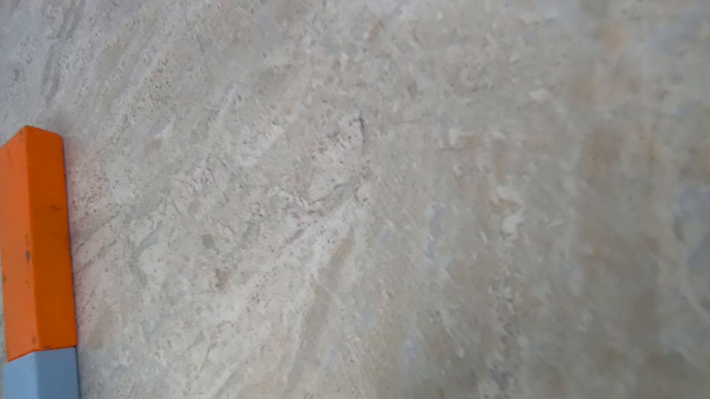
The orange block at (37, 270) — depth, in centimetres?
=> It's 17.3 centimetres away.
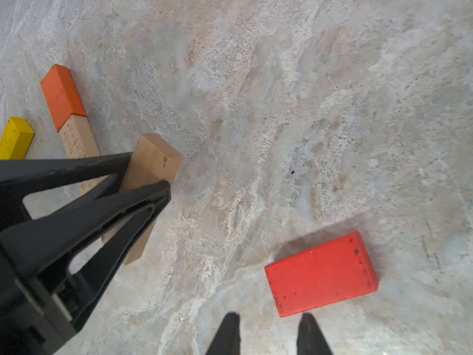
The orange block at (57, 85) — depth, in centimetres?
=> It's 29.2 centimetres away.
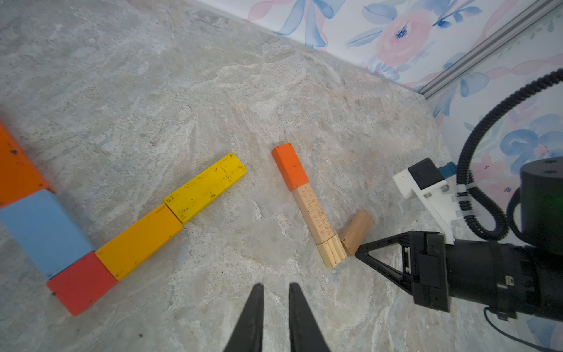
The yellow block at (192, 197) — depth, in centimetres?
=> It's 20.2 centimetres away.
